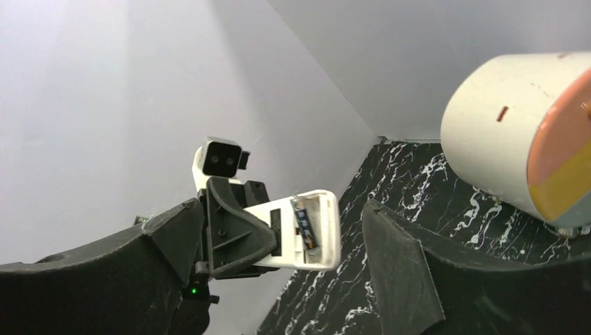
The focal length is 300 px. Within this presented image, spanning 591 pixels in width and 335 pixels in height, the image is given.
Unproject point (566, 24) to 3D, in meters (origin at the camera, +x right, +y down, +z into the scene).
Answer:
(0.421, -0.228, 0.467)

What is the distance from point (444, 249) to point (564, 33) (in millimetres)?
604

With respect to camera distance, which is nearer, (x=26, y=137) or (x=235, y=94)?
(x=26, y=137)

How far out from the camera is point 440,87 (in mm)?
706

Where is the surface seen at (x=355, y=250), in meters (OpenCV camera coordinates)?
(0.150, 0.200, 0.761)

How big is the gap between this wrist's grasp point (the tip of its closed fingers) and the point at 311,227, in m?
0.07

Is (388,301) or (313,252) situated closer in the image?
(388,301)

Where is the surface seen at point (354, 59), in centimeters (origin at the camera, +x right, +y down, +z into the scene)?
(15.5, -29.5, 80.1)

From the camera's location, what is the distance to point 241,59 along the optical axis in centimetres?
77.4

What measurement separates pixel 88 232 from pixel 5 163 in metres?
0.19

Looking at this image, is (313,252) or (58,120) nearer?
(313,252)

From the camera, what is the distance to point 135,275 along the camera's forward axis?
0.277ft

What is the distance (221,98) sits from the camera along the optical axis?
2.469 ft

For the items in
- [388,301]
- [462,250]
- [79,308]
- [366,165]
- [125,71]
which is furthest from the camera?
[366,165]

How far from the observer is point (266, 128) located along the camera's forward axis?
2.693 feet

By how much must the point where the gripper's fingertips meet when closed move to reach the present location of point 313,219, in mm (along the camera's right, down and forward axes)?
(20, 16, 60)

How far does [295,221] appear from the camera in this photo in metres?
0.22

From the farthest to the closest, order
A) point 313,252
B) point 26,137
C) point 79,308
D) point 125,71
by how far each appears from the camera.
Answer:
point 125,71, point 26,137, point 313,252, point 79,308

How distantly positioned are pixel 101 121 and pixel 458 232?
77.1 cm

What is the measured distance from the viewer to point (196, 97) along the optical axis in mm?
722

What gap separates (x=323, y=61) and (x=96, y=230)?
2.349 ft

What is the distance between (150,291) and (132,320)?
1.1 cm

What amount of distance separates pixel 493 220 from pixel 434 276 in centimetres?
61.5

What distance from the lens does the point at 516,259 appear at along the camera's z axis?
505 millimetres

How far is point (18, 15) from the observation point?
552 mm

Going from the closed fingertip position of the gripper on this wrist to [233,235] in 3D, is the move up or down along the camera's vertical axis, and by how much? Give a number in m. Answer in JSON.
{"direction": "down", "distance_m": 0.043}

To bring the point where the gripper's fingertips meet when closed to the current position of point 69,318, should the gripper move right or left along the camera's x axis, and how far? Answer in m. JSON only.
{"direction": "left", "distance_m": 0.038}
